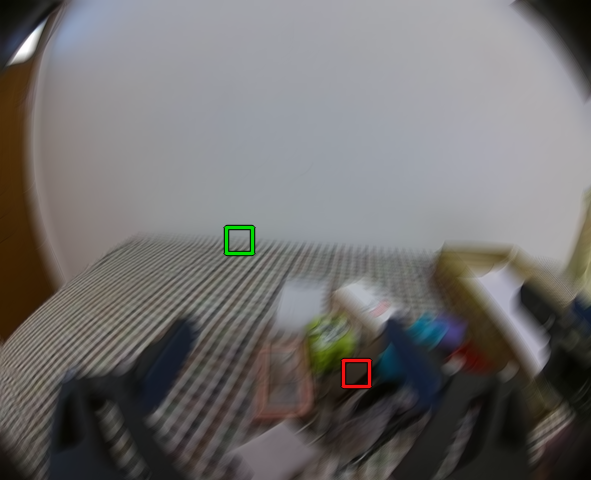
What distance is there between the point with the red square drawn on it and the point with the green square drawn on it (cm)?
Close to 33.2 centimeters.
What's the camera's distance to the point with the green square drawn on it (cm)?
The camera is 42.4 centimeters from the point with the green square drawn on it.
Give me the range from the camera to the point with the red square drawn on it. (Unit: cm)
It's roughly 14.6 centimeters from the lens.
